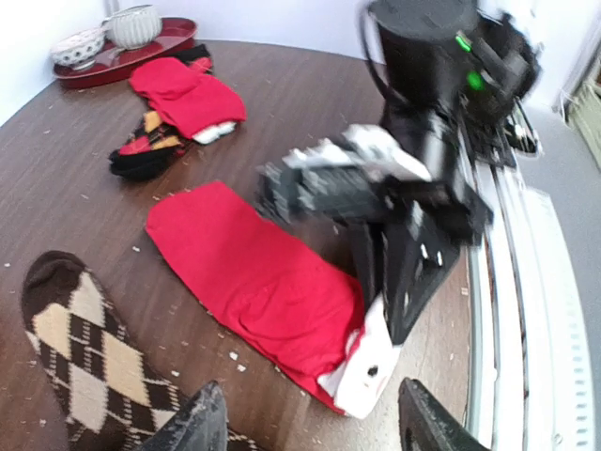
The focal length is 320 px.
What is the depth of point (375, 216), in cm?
17.9
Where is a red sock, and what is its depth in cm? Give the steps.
Location: (264, 284)
Opposite edges: (231, 329), (297, 238)
Size in the image = √((297 - 231)² + (329 - 238)²) = 112 px
Real size ≈ 8.3 cm
Depth = focal length × real size / size in the image = 320 × 8.3 / 112 = 23.7 cm
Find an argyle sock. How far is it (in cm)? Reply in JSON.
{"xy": [115, 401], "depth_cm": 15.5}
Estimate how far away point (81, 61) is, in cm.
41.6
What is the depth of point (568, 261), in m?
0.258
